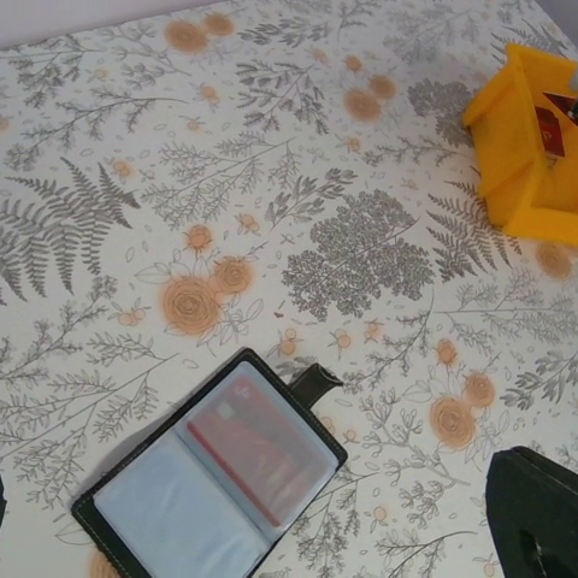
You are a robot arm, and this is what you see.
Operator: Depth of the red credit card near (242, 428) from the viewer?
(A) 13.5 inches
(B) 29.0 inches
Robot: A
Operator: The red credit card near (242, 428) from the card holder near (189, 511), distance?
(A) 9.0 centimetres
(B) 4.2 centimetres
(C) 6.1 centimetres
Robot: C
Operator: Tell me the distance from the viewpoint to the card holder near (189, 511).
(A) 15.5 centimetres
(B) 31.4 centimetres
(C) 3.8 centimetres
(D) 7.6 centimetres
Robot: B
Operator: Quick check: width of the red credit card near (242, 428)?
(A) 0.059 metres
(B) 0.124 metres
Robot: A
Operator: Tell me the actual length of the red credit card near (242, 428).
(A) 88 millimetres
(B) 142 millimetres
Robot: A
